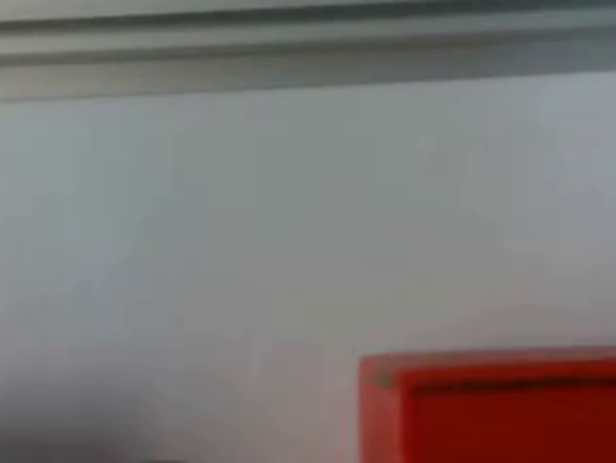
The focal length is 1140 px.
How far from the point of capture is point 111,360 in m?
0.158

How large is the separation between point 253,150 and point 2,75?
3.8 cm

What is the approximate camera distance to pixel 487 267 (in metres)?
0.160

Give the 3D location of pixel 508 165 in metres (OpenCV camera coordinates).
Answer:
(0.027, -0.009, 0.161)

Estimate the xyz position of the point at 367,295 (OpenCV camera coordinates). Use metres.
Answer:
(0.008, 0.009, 0.159)

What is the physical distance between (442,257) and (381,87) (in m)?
0.025

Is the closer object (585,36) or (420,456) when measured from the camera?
(420,456)

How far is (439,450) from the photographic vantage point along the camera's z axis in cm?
10.9

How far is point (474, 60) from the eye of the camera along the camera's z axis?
163 millimetres

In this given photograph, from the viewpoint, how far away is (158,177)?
160mm

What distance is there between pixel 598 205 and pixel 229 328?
0.053m

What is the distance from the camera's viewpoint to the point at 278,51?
0.163m

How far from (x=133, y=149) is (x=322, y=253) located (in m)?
0.031

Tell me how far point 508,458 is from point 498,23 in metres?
0.074

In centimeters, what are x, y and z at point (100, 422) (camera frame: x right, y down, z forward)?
(-2.9, 2.7, 15.7)

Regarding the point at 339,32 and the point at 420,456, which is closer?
the point at 420,456

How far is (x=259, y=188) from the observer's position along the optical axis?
16.0 cm

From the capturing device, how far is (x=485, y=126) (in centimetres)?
16.1

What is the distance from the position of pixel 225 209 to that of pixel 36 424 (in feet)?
0.132

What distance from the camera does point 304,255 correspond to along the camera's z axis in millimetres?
160

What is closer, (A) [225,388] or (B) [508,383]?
(B) [508,383]
